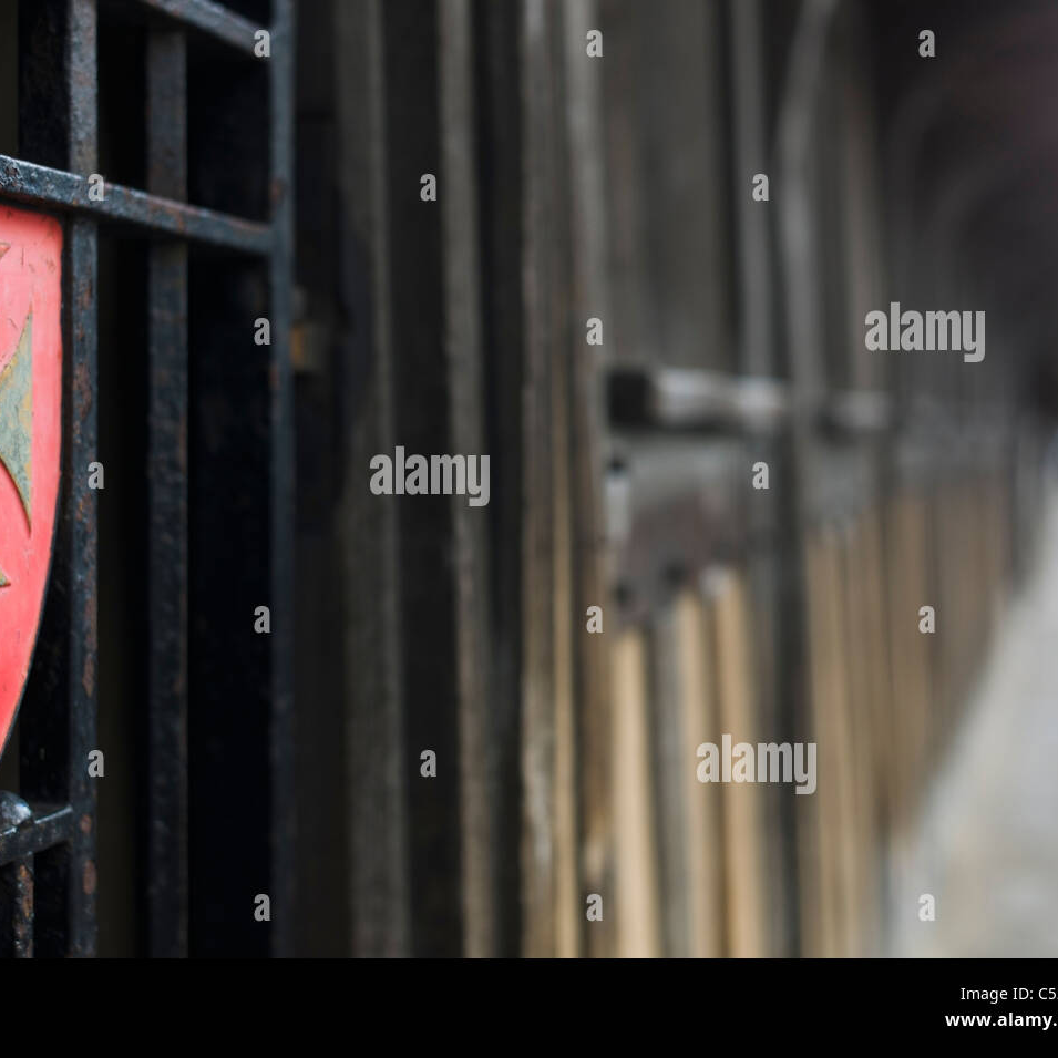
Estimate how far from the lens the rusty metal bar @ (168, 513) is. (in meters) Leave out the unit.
0.922

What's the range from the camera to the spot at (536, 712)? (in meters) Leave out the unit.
1.221

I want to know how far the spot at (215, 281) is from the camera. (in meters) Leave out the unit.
0.969

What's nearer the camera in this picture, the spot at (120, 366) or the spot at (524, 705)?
spot at (120, 366)

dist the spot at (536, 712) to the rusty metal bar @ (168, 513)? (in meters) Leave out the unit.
0.347

